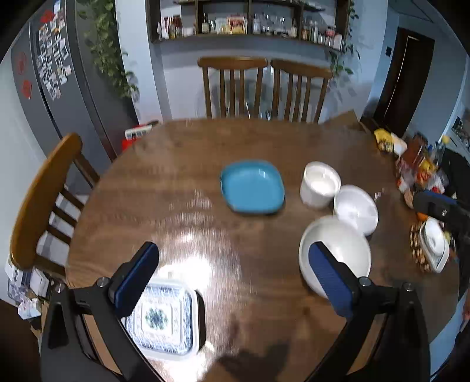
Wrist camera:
If something struck the small white bowl at (320,184) on its left as seen in the photo, would the small white bowl at (320,184) move toward the edge or the middle of the frame?
Answer: The edge.
If the large white bowl at (348,246) slid sideways at a constant speed, which way, left or right, would get it out of the photo later?
Answer: Left.
Would the horizontal pixel coordinate of the centre be smaller than that of the small white bowl at (320,184)?
Answer: Yes.
